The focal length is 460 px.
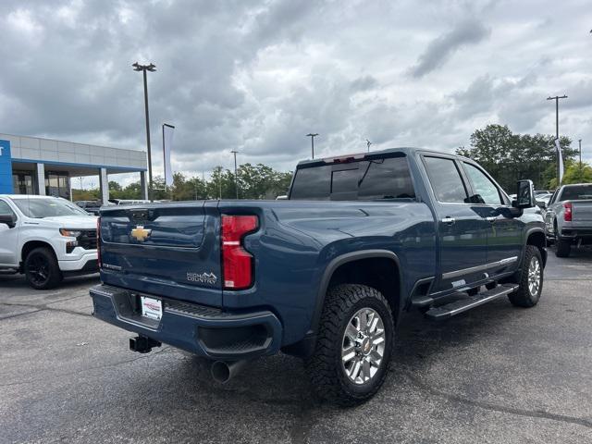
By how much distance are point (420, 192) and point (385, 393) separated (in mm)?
1700

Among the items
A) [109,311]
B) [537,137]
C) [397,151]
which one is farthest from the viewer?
[537,137]

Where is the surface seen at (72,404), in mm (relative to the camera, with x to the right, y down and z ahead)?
(-1632, 1335, 3348)

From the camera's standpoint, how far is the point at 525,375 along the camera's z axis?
3.67 metres

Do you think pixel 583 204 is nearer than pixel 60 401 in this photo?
No

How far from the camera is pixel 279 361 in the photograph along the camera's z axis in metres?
4.11

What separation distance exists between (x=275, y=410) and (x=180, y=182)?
4183 centimetres

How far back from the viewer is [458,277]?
4297 mm

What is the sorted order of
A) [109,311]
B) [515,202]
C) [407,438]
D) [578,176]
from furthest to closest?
1. [578,176]
2. [515,202]
3. [109,311]
4. [407,438]

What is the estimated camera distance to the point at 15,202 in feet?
27.0

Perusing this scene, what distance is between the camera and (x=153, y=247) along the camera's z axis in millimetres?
3074

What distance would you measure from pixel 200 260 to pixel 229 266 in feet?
0.81

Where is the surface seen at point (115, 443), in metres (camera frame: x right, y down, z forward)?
(-1.10, 1.35, 2.80)

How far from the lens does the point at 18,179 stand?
34.8 meters

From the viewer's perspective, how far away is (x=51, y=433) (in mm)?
2947

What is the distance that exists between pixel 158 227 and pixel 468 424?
237cm

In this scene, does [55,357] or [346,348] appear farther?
[55,357]

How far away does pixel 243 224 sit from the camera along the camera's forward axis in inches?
104

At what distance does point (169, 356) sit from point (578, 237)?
9.09m

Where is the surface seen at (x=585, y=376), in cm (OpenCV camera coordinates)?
(230, 122, 364)

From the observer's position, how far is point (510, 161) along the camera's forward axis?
70000 mm

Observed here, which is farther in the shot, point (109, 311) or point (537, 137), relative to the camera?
point (537, 137)

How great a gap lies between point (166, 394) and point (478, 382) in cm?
239
